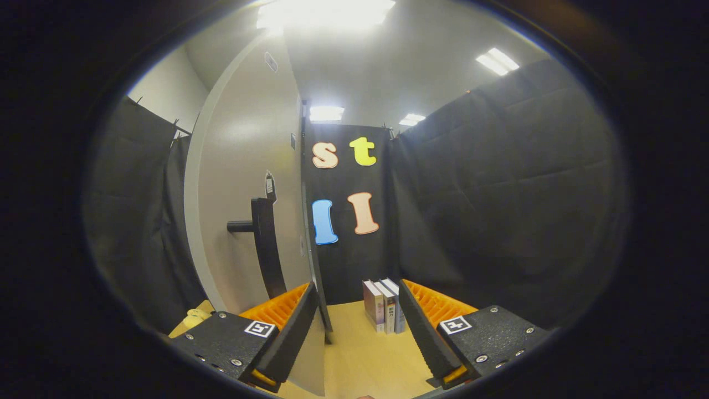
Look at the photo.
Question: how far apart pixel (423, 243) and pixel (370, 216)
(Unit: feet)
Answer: 1.4ft.

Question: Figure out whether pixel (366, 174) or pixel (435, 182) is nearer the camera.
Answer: Pixel (435, 182).

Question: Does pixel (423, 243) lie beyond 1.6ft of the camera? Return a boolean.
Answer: True

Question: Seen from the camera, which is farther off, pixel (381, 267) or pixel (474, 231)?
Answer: Pixel (381, 267).

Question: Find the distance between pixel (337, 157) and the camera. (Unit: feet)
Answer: 4.0ft.

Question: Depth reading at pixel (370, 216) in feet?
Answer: 4.0ft.

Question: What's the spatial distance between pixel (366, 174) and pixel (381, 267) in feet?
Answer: 2.5ft.

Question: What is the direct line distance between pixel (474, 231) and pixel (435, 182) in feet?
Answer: 1.3ft.

